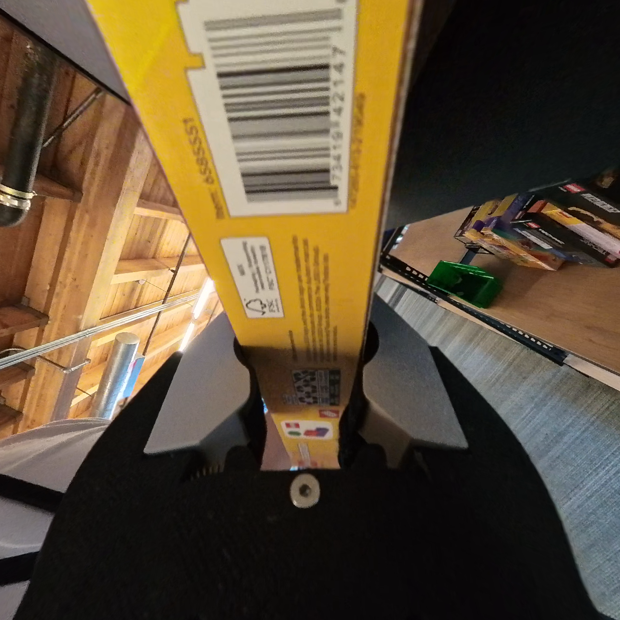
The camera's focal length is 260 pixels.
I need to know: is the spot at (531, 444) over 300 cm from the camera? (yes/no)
no

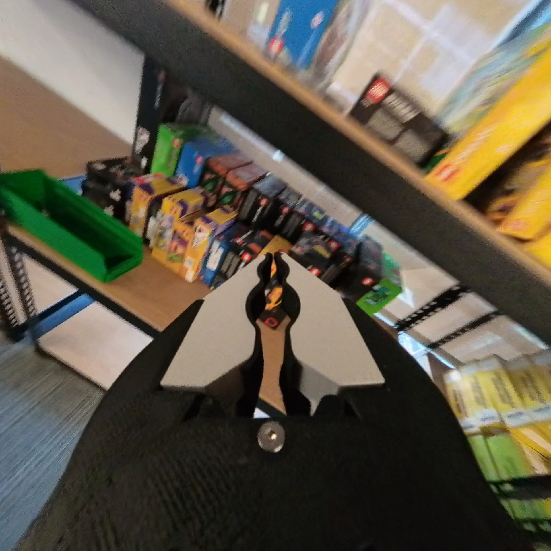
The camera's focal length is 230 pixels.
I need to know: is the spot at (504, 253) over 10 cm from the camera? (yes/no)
yes

